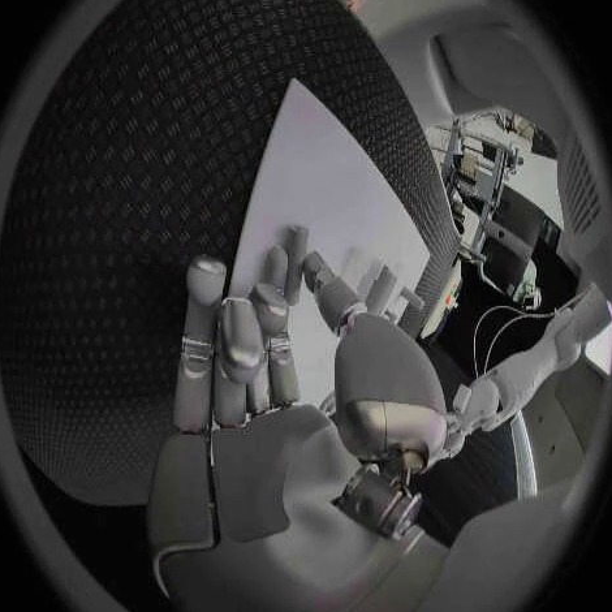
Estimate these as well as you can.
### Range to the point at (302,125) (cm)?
Depth: 8.8 centimeters.

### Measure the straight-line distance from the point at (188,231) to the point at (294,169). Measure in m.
Estimated: 0.074 meters.

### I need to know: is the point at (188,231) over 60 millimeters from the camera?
Yes

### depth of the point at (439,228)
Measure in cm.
30.0 centimeters, roughly.

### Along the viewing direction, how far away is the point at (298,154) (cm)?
About 9.6 centimeters.

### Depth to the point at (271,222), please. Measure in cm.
Around 10.9 centimeters.

